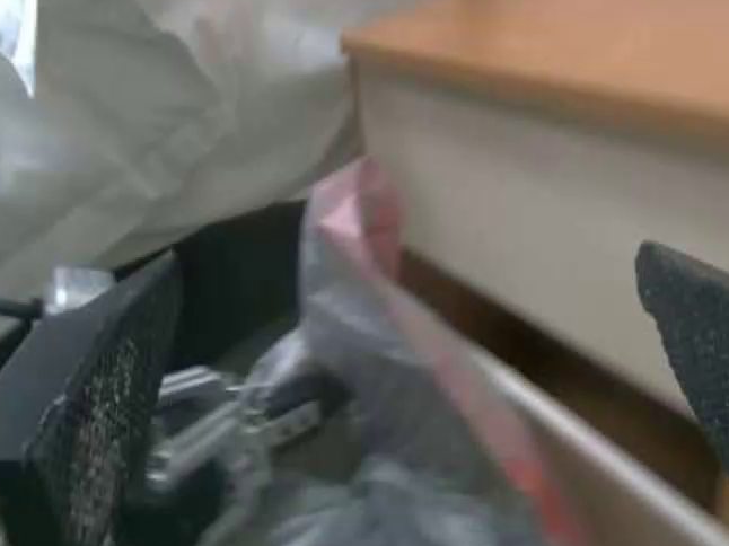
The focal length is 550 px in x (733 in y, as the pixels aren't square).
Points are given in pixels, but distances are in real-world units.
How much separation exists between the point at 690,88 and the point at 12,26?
0.367 metres

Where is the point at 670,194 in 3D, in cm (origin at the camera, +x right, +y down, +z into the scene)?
(18.7, -3.6, 33.3)

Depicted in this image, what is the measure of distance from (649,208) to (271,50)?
1.257 feet

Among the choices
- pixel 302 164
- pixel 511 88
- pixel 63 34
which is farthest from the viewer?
pixel 302 164

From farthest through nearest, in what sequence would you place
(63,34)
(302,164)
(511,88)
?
(302,164) → (511,88) → (63,34)

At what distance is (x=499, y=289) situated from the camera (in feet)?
1.588

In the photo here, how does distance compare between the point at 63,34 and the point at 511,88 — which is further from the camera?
the point at 511,88

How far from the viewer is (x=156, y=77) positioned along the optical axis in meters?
0.327

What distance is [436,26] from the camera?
1.684 feet

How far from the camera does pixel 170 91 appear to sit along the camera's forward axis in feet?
1.100

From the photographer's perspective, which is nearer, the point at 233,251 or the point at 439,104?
the point at 439,104

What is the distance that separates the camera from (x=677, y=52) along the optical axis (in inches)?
14.18

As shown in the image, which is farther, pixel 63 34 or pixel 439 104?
pixel 439 104

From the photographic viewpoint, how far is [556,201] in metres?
0.405

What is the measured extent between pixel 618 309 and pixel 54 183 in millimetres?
377

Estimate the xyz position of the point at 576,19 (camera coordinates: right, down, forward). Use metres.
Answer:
(0.178, -0.160, 0.454)

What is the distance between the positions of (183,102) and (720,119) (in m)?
0.308

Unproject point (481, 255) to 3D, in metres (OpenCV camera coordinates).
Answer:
(0.104, -0.012, 0.489)

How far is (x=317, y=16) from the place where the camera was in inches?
23.63

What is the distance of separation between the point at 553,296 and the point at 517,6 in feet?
0.739

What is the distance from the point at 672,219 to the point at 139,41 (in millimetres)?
329

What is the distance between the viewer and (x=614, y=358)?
0.405 meters

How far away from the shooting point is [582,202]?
1.267ft
